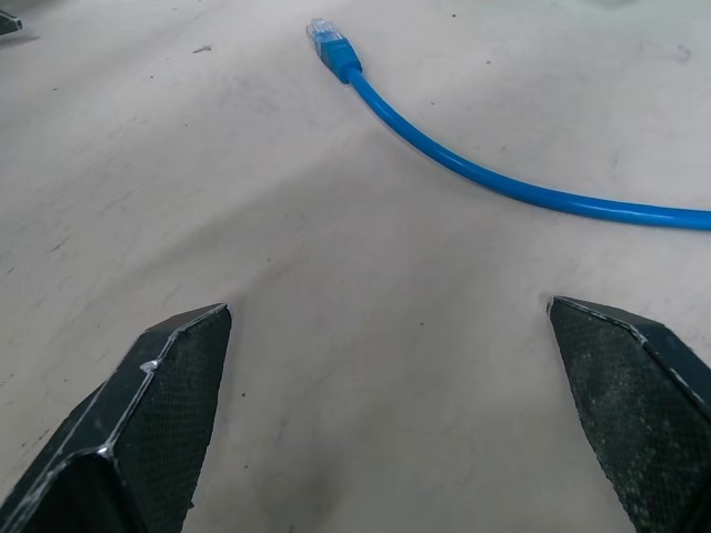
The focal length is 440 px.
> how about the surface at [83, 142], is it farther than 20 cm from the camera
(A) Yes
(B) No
B
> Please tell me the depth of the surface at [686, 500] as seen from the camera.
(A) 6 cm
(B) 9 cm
A
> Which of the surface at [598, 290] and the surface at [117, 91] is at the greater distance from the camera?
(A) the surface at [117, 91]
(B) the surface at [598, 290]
A
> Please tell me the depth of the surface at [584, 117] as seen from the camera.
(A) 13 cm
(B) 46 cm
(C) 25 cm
A
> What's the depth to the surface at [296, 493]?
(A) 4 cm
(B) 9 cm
B
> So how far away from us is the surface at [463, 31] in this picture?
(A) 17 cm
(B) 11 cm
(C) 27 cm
A
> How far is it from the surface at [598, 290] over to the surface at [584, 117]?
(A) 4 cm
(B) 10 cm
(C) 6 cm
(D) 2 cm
C
